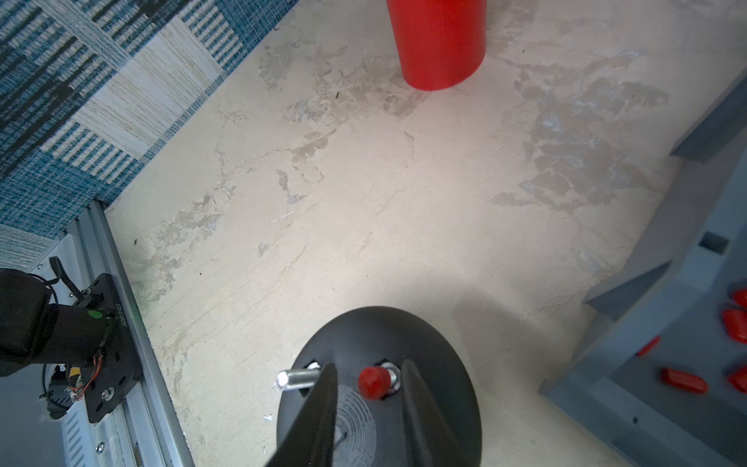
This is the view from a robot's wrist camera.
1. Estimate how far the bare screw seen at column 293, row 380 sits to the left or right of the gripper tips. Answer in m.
0.035 left
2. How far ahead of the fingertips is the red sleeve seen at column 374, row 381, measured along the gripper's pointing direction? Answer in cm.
0.9
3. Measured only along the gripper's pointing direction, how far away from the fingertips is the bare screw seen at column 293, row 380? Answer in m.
0.014
